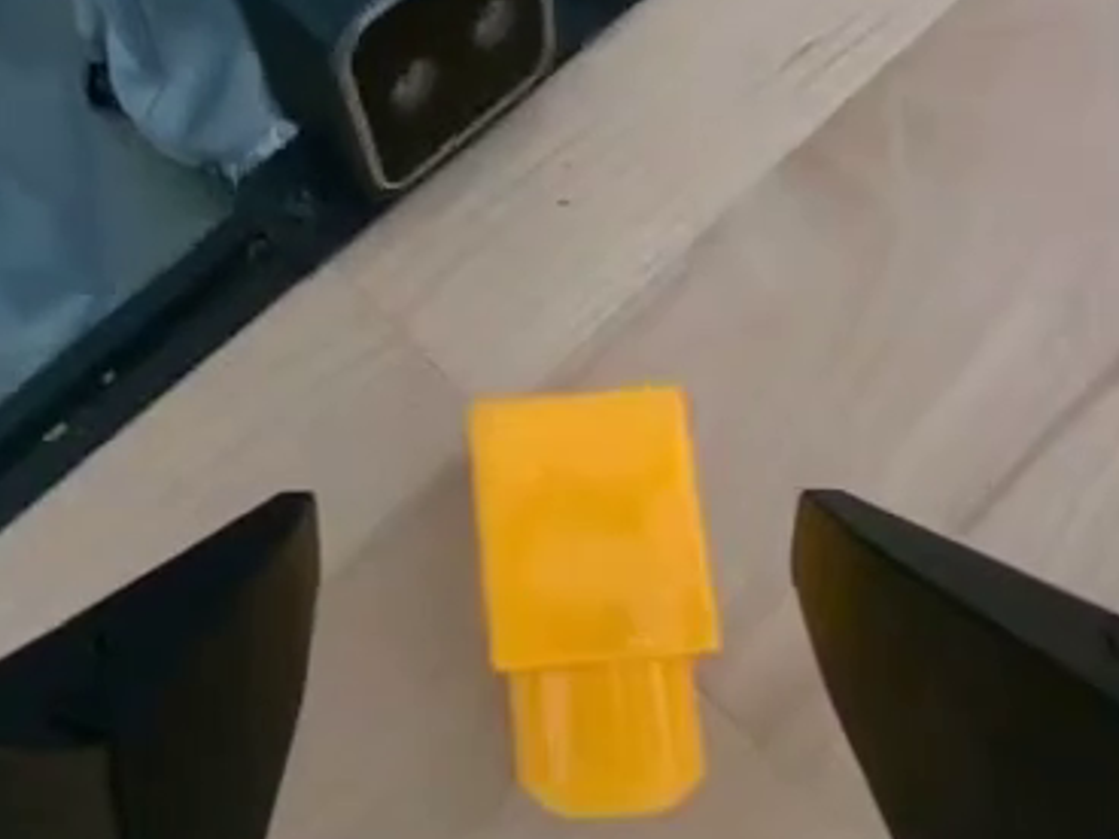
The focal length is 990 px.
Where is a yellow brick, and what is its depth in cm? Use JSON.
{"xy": [591, 582], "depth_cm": 13.3}
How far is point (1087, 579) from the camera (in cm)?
16.1
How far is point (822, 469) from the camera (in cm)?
16.8
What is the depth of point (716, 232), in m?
0.18
